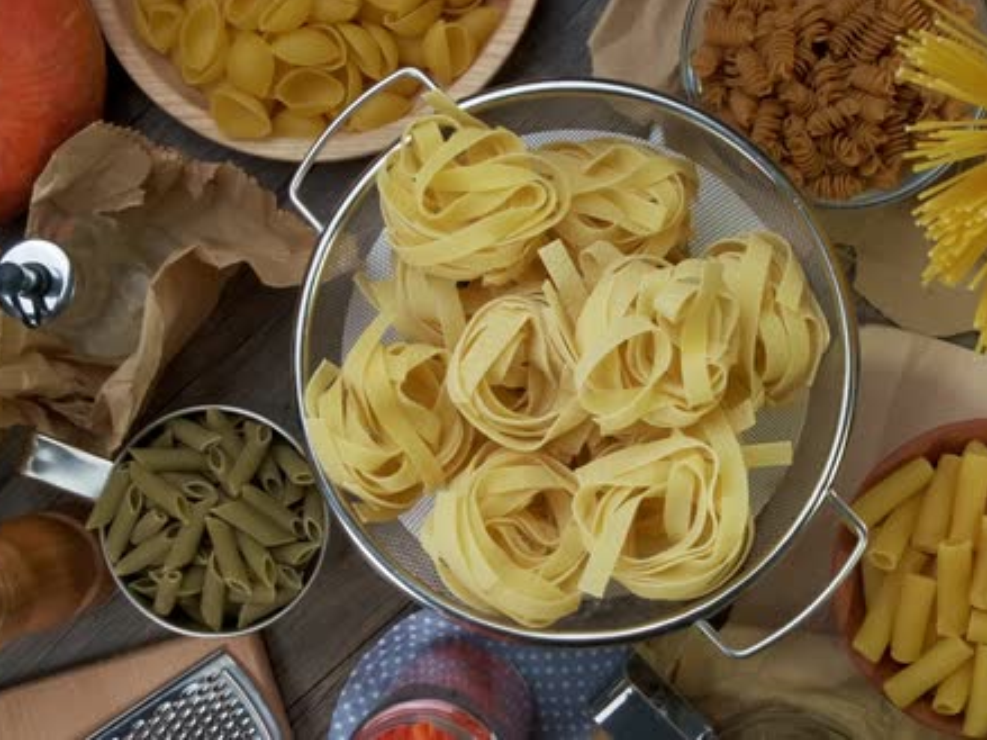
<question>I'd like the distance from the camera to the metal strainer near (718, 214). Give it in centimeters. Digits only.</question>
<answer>76.1</answer>
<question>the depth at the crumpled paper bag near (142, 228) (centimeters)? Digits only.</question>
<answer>82.8</answer>
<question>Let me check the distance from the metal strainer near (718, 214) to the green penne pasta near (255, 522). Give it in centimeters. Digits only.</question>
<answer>22.9</answer>
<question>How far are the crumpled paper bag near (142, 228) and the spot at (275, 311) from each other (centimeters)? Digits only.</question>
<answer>7.2</answer>
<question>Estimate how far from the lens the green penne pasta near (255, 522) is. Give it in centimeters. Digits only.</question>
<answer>80.6</answer>
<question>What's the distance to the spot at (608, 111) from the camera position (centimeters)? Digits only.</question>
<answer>77.8</answer>
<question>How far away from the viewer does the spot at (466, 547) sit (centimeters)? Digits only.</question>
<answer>68.1</answer>
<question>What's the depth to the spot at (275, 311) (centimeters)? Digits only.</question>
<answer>86.7</answer>
